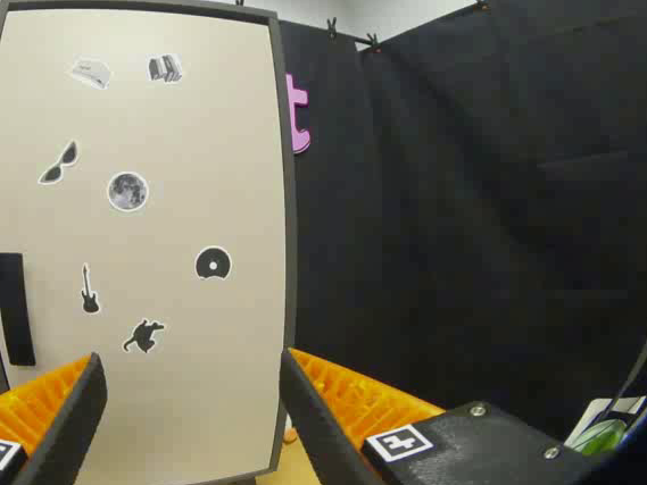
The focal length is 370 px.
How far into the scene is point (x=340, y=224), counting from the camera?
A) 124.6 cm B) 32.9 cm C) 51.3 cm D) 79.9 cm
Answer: A)
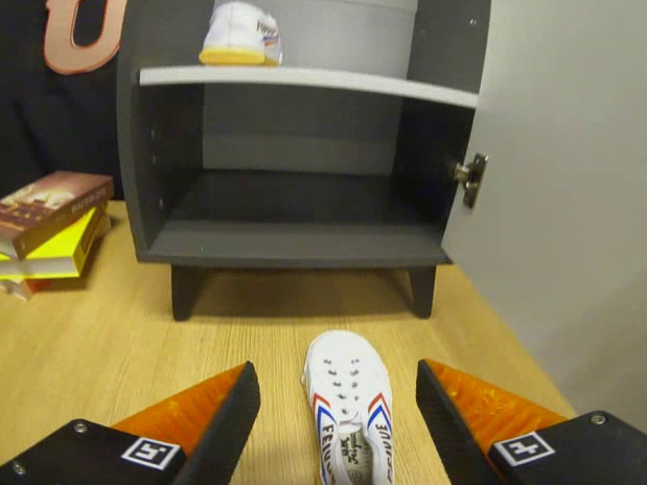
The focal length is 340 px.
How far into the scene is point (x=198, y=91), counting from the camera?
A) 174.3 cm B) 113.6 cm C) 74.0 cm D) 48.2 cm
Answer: D)
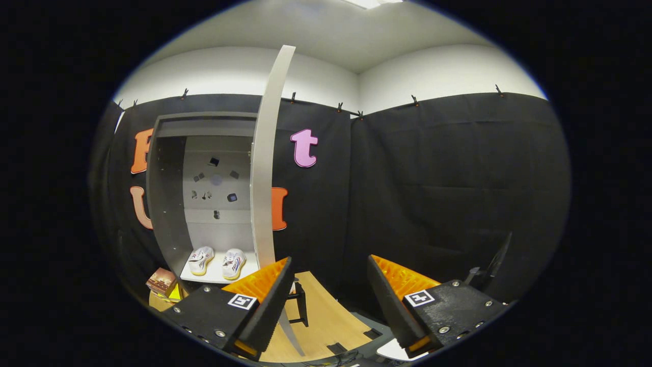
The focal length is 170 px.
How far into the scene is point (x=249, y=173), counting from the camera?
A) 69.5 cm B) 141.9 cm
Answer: A)
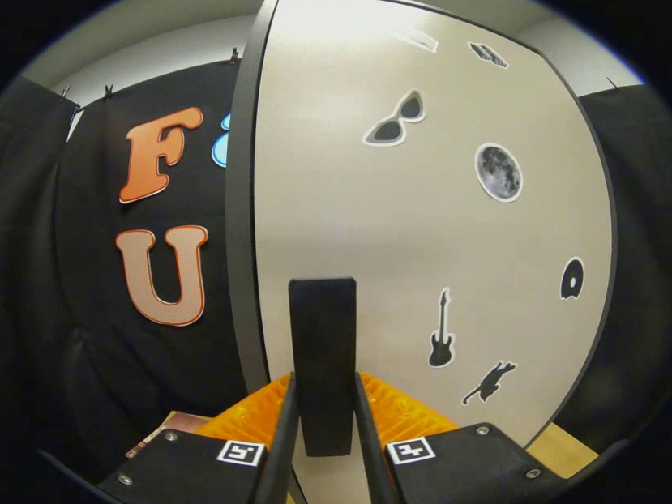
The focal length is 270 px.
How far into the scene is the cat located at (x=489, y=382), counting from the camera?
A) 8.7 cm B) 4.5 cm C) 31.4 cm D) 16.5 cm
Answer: D)
